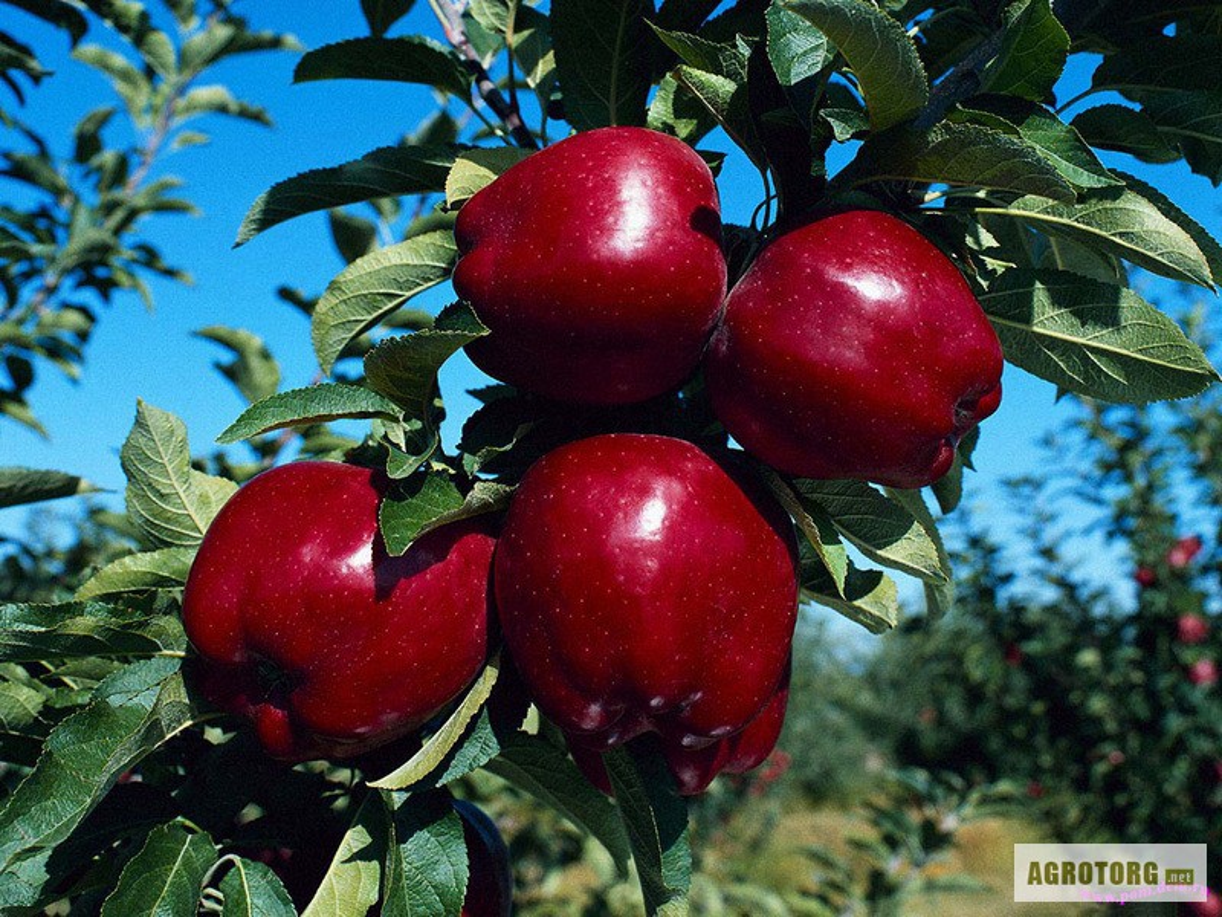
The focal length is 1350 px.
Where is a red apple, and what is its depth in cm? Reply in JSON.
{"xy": [646, 590], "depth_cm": 33.7}
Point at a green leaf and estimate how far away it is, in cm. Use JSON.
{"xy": [1117, 230], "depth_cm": 35.9}
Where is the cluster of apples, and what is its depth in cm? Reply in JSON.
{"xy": [605, 512], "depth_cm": 34.0}
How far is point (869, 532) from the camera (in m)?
0.378
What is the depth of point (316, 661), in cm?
35.4
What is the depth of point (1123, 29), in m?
0.415
